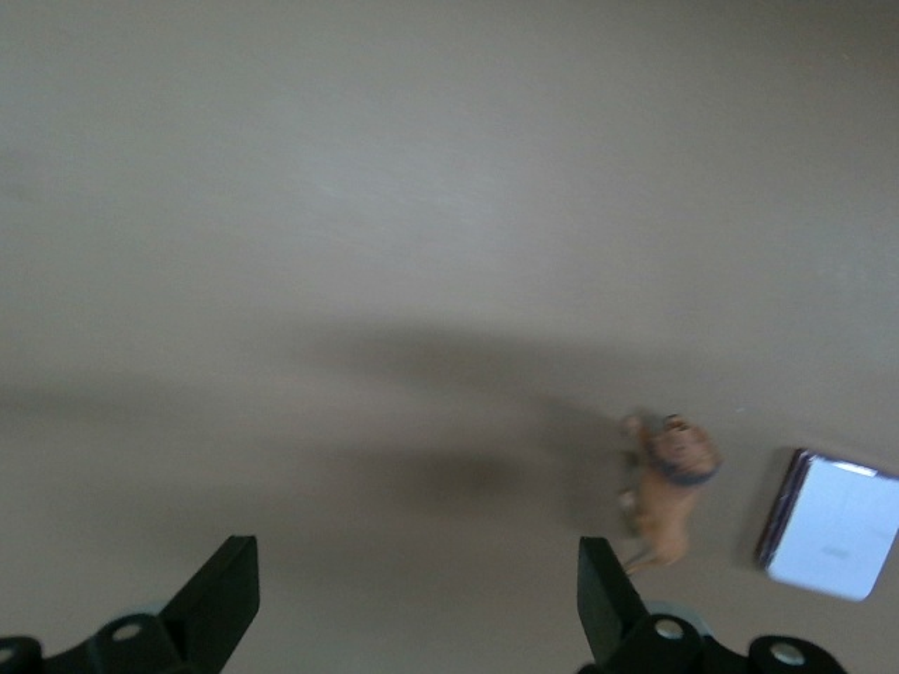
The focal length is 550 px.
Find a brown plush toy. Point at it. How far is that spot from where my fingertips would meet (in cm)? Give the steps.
Where the fingertips would meet: at (419, 548), depth ≈ 16.4 cm
Brown plush toy: at (679, 457), depth ≈ 30.7 cm
Forward = object depth - fingertip depth = 30.7 - 16.4 = 14.3 cm
Right of the fingertips ≈ 13.8 cm
Down from the fingertips ≈ 0.2 cm
Straight-line distance = √(forward² + right² + down²) = √(14.3² + 13.8² + 0.2²) = 19.9 cm
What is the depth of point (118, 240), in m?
0.330
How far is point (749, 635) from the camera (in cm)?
37.4
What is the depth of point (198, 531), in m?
0.360
